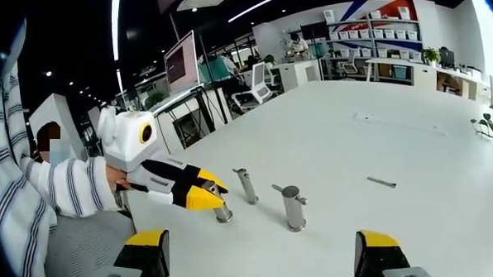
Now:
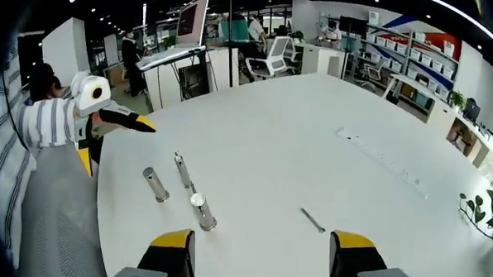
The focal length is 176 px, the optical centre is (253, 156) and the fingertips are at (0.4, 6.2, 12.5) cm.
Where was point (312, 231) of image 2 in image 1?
[387, 190]
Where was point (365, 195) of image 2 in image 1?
[405, 150]
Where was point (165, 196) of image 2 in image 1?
[229, 215]
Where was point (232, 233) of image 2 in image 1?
[323, 222]
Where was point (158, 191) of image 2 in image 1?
[221, 212]
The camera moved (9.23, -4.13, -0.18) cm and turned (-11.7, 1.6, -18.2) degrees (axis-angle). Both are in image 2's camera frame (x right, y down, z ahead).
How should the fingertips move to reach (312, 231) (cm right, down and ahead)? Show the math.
Same point in image 1: (387, 190)
Lens distortion: too large to triangulate
Depth by eye: about 22.7 cm
Right of the camera: about 8.5 cm
Down from the camera: about 10.8 cm
Offset = (right, down, depth) - fingertips = (8.5, 10.8, 22.7) - (0.4, 6.2, 12.5) = (8.1, 4.6, 10.2) cm
Is that point where the fingertips would close? no
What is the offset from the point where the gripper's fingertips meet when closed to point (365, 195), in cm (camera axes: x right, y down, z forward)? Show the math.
Same point in image 1: (405, 150)
Lens distortion: too large to triangulate
Depth by eye: about 27.1 cm
Right of the camera: about 20.5 cm
Down from the camera: about 7.1 cm
Offset = (right, down, depth) - fingertips = (20.5, 7.1, 27.1) - (0.4, 6.2, 12.5) = (20.1, 0.9, 14.6) cm
Is that point where the fingertips would close? no
